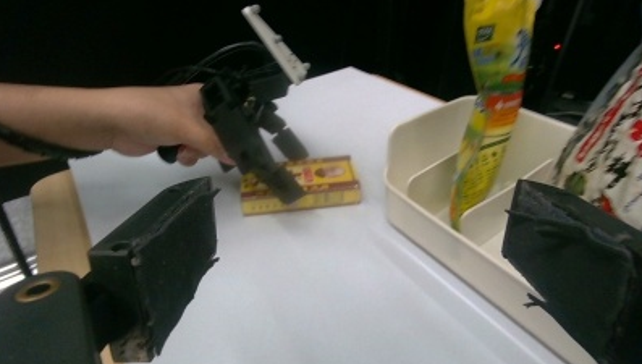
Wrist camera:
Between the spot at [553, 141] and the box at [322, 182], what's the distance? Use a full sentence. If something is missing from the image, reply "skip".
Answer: The vector from the spot at [553, 141] to the box at [322, 182] has a length of 213 mm.
